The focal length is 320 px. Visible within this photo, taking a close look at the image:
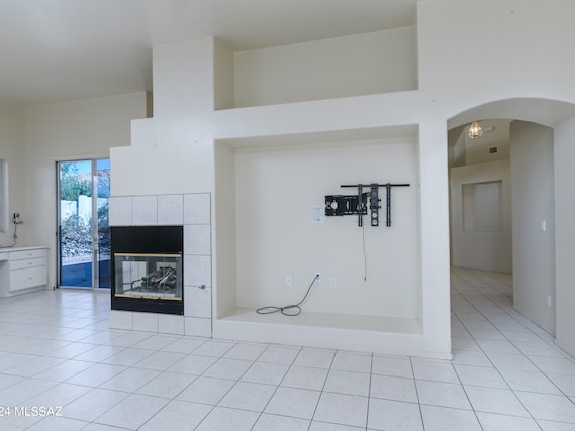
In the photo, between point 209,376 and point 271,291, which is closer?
point 209,376

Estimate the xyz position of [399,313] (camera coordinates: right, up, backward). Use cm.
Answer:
(125, -109, -351)

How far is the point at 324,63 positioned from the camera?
12.4 ft

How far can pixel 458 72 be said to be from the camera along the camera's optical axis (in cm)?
286

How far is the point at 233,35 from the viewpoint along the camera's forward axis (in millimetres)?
3652

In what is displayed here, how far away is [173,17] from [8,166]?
189 inches

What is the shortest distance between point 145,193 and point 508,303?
5.18 m

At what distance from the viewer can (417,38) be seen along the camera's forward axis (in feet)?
9.81

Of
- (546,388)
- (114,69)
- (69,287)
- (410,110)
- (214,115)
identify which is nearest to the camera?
(546,388)

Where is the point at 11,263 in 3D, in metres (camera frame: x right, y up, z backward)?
(-4.60, -0.81, -5.49)

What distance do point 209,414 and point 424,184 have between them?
2542 mm

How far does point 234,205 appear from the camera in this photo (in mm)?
4030

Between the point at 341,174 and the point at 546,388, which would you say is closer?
the point at 546,388

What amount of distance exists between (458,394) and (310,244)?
2027 mm

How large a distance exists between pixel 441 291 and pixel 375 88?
230 cm

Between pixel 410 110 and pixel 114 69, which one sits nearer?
pixel 410 110

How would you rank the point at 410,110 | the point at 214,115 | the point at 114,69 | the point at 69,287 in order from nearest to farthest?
the point at 410,110, the point at 214,115, the point at 114,69, the point at 69,287

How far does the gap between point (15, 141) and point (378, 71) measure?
21.4 feet

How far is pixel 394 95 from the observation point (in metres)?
3.03

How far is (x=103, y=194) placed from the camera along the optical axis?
19.4 feet

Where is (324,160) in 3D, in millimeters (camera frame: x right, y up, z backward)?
(444, 641, -3748)

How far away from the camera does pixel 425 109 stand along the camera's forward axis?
9.66ft

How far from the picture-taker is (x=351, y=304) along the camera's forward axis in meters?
3.68
